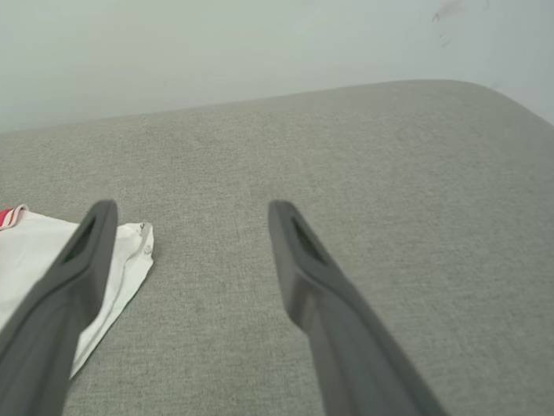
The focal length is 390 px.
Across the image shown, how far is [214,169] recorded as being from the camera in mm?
336

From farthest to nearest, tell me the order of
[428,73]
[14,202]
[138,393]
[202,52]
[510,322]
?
1. [428,73]
2. [202,52]
3. [14,202]
4. [510,322]
5. [138,393]

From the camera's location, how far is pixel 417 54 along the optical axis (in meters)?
0.66

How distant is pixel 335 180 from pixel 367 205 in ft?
0.12

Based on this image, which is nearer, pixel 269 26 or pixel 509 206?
pixel 509 206

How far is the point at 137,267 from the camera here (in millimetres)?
245

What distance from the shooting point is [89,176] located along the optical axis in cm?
32.9

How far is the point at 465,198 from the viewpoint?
0.32 metres

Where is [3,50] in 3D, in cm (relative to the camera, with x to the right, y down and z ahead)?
(-41.0, -24.1, 49.6)

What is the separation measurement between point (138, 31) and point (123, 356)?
1.604ft

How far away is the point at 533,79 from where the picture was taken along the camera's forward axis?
733 millimetres

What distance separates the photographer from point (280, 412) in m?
0.20

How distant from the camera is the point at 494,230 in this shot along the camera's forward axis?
0.30 m

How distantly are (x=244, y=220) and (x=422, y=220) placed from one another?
0.411 feet

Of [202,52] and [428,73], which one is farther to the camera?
[428,73]

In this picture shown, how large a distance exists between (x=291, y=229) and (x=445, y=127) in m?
0.35

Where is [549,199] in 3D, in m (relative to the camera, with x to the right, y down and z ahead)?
(0.197, -0.007, 0.325)

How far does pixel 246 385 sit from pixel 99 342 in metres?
0.09

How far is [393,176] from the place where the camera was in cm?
33.6

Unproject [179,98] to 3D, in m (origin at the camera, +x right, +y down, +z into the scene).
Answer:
(-0.159, -0.182, 0.610)

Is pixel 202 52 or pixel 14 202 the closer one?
pixel 14 202

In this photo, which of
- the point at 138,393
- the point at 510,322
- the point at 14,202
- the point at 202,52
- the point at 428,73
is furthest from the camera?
the point at 428,73

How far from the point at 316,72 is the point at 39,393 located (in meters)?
0.64
